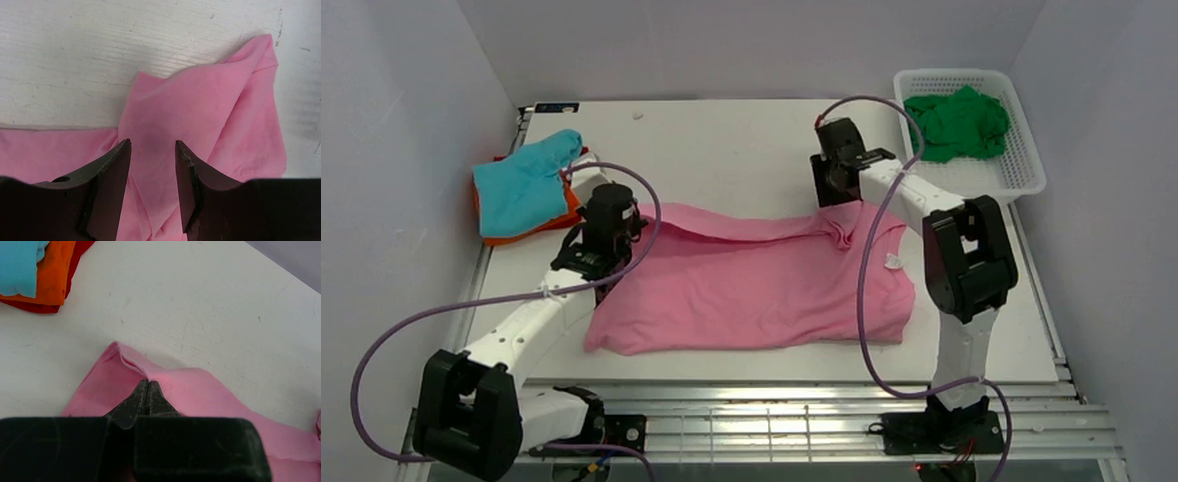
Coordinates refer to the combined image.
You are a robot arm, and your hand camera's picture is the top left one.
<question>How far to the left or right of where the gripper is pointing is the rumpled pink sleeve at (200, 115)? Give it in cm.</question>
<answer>Estimate: 4.2 cm right.</answer>
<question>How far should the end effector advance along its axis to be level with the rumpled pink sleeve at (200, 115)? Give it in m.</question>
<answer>Still 0.036 m.</answer>
